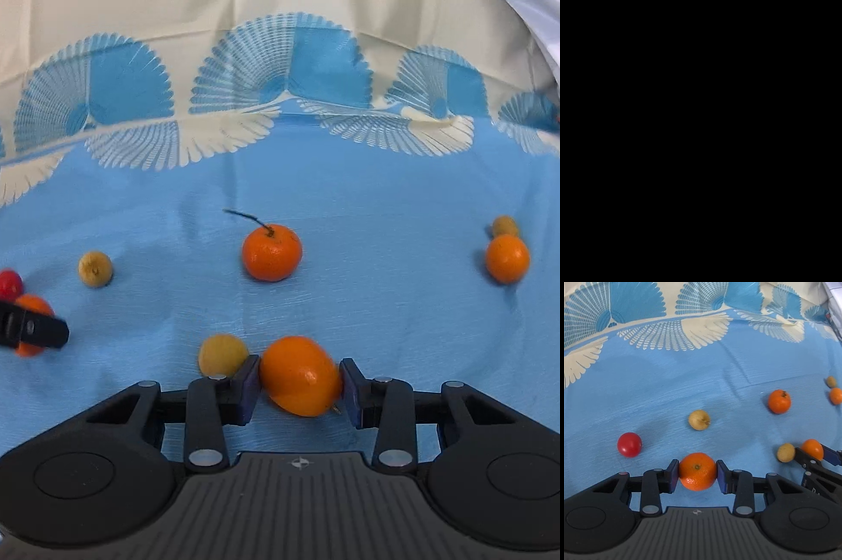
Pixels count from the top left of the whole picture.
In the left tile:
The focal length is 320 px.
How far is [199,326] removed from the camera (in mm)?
181

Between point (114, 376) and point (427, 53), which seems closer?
point (114, 376)

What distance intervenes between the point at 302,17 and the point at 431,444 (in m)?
0.495

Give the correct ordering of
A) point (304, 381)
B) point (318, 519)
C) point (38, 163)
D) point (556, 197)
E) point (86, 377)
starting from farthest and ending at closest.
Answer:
point (38, 163) > point (556, 197) > point (86, 377) > point (304, 381) > point (318, 519)

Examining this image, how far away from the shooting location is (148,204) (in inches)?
10.43

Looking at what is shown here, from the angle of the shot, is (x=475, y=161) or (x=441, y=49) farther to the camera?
(x=441, y=49)

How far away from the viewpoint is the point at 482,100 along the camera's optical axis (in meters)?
0.460

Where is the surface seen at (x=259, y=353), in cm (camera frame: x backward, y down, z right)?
(-16.9, 3.9, -1.2)

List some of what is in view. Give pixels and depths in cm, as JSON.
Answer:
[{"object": "yellowish fruit", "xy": [223, 355], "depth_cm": 15.2}]

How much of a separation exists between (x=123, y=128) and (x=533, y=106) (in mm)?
781

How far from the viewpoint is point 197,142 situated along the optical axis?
342mm

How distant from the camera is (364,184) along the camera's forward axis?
28.3 cm

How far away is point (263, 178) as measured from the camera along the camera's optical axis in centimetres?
28.8

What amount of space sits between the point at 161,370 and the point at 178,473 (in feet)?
0.375

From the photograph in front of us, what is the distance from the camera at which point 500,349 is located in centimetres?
16.1

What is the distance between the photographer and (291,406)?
0.119 metres

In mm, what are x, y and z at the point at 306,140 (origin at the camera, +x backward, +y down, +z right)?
(-344, -161, 29)

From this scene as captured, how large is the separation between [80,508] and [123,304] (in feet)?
0.561
